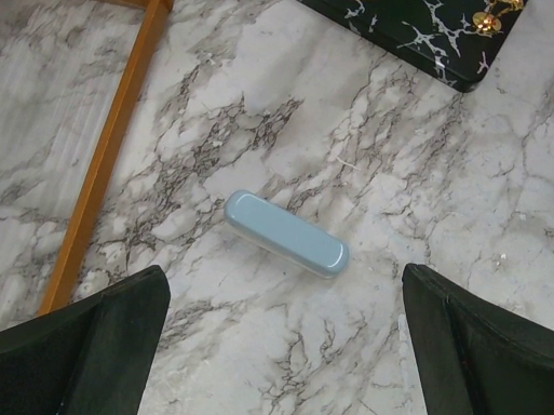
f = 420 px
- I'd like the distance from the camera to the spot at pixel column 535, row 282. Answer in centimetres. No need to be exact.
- 36 centimetres
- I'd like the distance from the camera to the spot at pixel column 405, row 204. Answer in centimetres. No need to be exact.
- 38 centimetres
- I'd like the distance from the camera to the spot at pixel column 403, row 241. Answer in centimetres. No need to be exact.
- 37 centimetres
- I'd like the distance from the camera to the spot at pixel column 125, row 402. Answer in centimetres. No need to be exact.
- 11 centimetres
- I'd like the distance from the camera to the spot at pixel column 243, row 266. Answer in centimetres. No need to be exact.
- 36 centimetres
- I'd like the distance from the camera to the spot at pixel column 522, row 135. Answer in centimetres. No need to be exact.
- 40 centimetres
